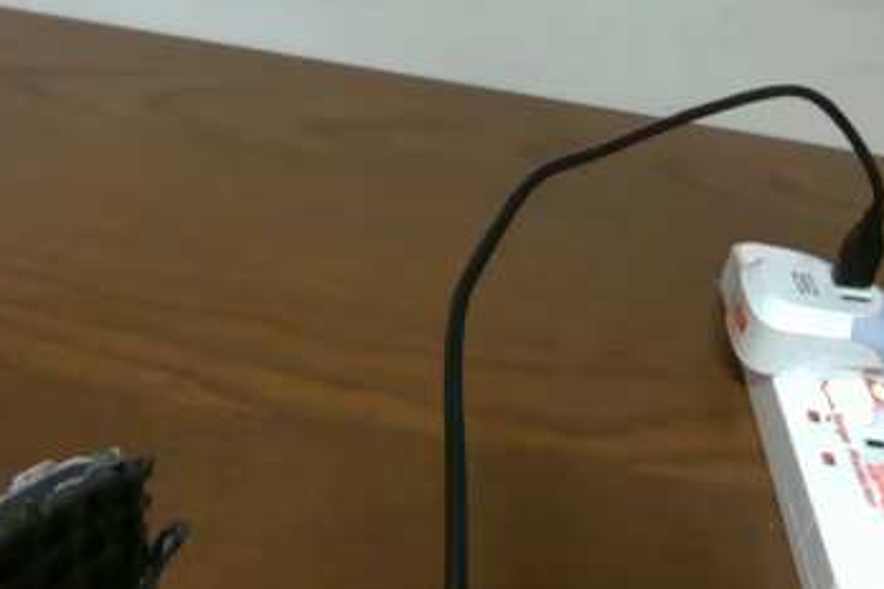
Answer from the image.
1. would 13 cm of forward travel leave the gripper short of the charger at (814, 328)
yep
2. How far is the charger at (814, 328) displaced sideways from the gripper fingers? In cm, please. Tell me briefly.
Roughly 11.3 cm right for the charger at (814, 328).
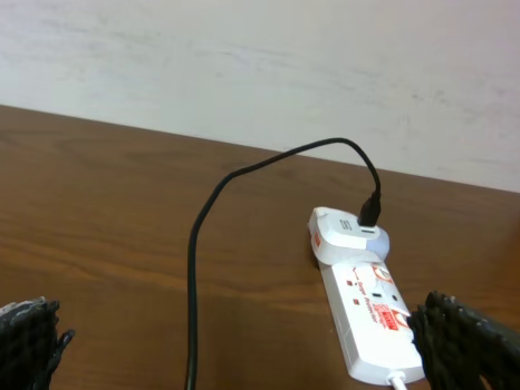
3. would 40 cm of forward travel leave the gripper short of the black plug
nope
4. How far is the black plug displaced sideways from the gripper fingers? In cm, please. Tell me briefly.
Roughly 13.2 cm right for the black plug.
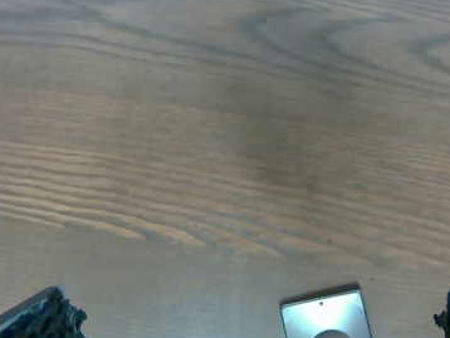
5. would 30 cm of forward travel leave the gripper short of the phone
nope
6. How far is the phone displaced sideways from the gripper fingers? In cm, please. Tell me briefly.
Roughly 5.1 cm right for the phone.
